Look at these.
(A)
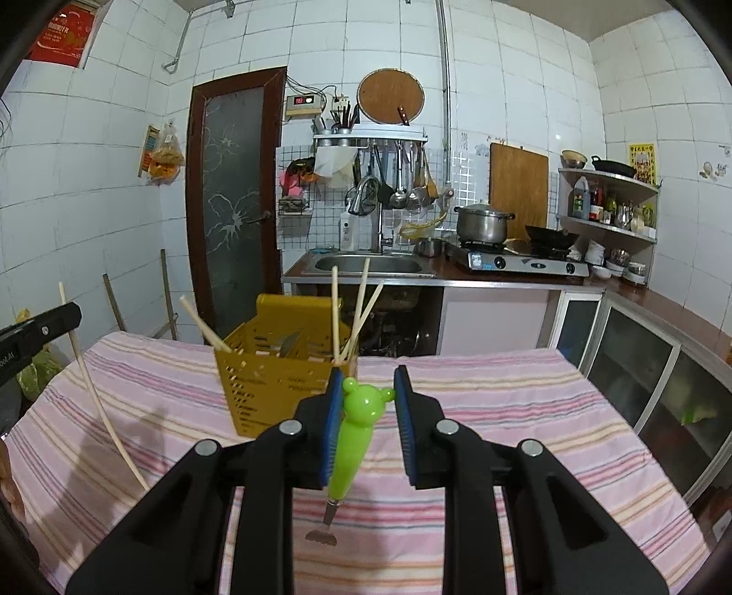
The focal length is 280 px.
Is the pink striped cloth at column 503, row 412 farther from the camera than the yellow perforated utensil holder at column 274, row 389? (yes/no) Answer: Yes.
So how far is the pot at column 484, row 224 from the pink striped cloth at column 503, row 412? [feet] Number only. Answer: 3.2
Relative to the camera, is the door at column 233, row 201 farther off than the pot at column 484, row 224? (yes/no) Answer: Yes.
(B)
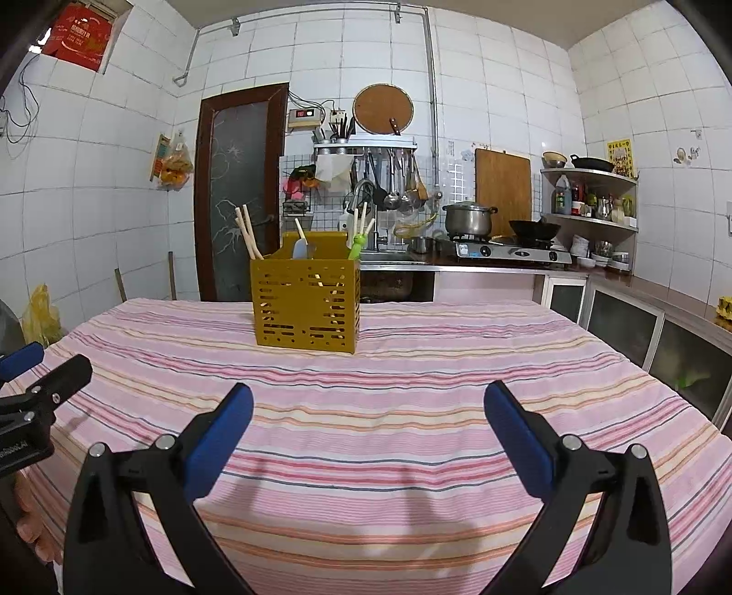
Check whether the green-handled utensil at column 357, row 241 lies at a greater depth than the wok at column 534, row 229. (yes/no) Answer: No.
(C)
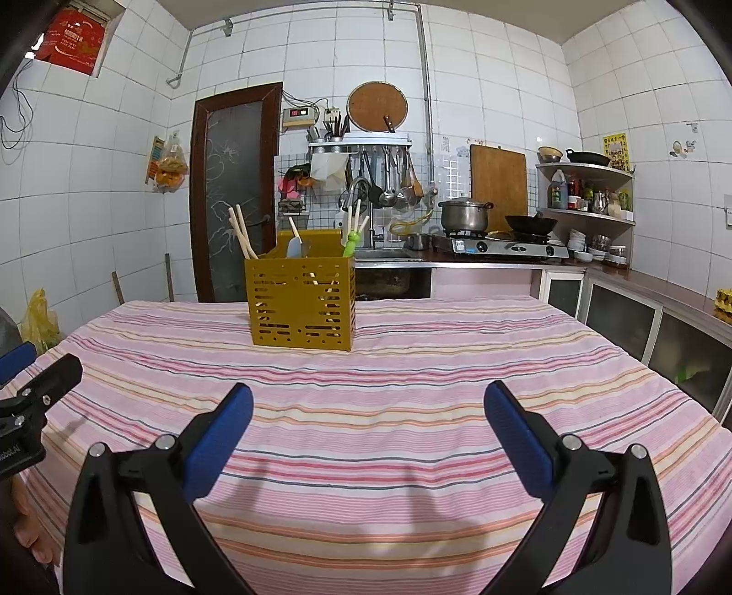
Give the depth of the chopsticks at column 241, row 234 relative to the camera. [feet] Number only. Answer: 1.2
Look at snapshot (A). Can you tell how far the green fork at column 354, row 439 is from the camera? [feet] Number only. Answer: 0.4
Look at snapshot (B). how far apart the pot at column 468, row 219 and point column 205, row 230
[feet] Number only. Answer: 5.3
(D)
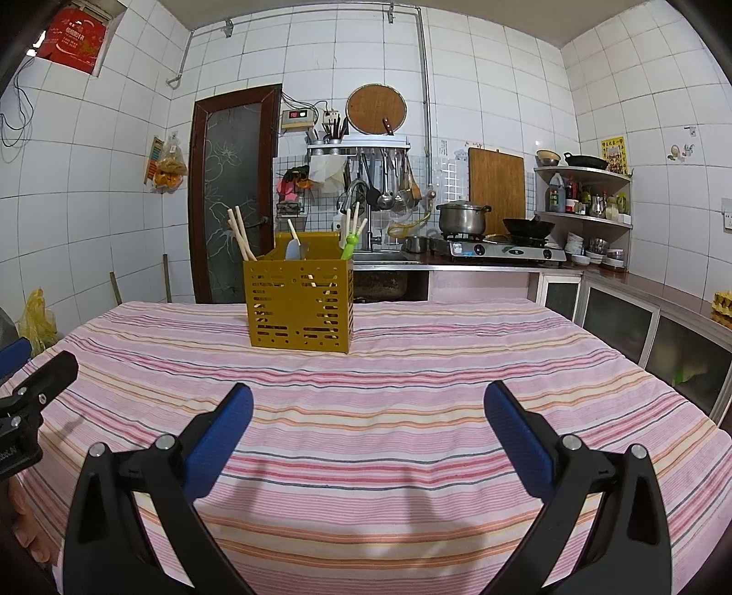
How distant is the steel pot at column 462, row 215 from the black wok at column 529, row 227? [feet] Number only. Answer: 1.3
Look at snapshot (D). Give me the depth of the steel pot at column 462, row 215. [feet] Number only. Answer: 4.1
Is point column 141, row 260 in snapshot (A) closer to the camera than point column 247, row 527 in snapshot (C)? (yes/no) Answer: No.
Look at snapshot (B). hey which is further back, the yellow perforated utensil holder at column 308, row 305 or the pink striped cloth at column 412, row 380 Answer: yellow perforated utensil holder
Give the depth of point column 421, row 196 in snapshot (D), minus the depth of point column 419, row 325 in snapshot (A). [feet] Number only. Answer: 0.8
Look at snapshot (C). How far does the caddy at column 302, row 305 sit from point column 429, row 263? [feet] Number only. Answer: 2.7
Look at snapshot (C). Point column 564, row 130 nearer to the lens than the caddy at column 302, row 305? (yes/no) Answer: No.
